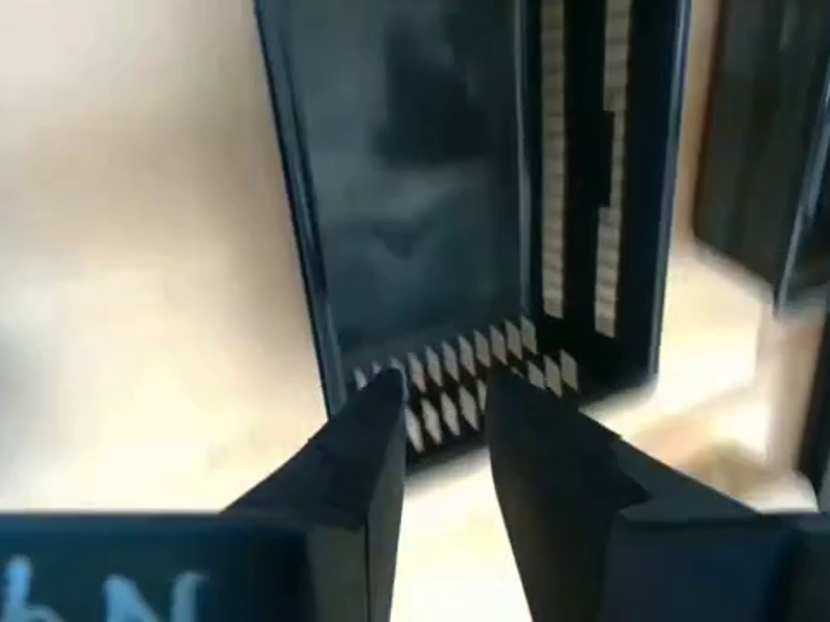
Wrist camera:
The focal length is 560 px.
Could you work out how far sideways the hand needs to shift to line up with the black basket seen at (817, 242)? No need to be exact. Right by 21 centimeters
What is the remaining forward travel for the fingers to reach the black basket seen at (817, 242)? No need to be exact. 18 centimeters
